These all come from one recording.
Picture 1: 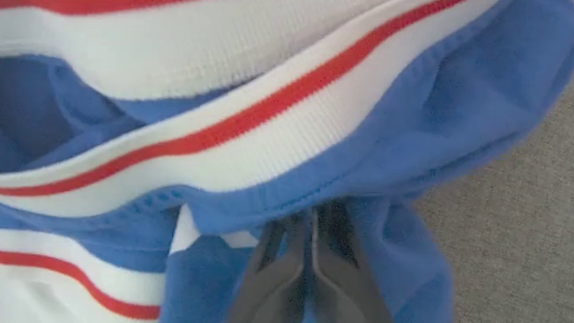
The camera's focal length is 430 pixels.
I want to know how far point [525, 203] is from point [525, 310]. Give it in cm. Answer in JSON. {"estimate_cm": 3.9}
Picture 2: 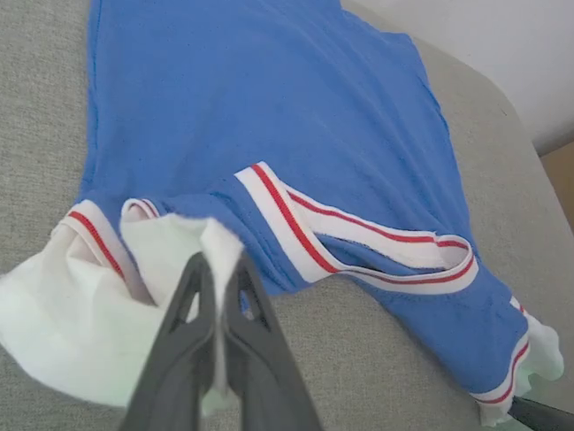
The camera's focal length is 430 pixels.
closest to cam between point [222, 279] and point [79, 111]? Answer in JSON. {"estimate": "point [222, 279]"}
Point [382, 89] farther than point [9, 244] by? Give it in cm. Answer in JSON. {"estimate_cm": 23.1}
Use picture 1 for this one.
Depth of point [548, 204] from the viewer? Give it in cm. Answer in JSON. {"estimate_cm": 15.6}
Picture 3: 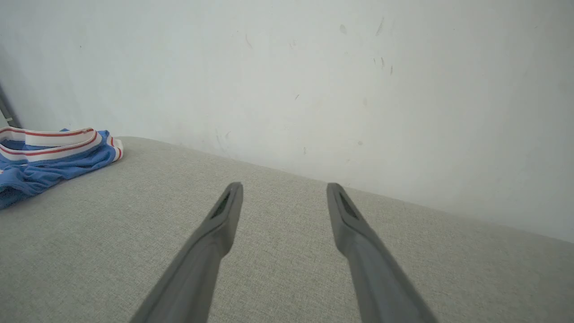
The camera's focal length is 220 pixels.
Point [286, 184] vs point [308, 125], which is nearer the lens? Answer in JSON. {"estimate": "point [286, 184]"}
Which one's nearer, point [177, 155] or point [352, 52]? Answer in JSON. {"estimate": "point [352, 52]"}
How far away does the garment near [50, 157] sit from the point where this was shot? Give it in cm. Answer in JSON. {"estimate_cm": 36.5}
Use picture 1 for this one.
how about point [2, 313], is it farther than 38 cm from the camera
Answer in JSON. {"estimate": false}
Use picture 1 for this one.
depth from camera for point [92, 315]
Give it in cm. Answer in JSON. {"estimate_cm": 15.6}
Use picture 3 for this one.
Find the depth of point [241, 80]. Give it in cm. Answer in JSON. {"estimate_cm": 52.0}
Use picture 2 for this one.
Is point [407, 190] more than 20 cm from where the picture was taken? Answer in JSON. {"estimate": true}
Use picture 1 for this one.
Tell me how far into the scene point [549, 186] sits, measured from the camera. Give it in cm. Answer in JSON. {"estimate_cm": 15.7}
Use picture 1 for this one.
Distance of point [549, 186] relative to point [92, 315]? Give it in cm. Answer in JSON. {"estimate_cm": 17.4}
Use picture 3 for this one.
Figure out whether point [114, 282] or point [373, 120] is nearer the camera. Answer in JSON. {"estimate": "point [114, 282]"}
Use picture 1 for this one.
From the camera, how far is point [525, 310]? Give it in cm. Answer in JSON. {"estimate_cm": 15.0}
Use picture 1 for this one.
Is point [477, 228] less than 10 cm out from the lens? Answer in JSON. {"estimate": false}
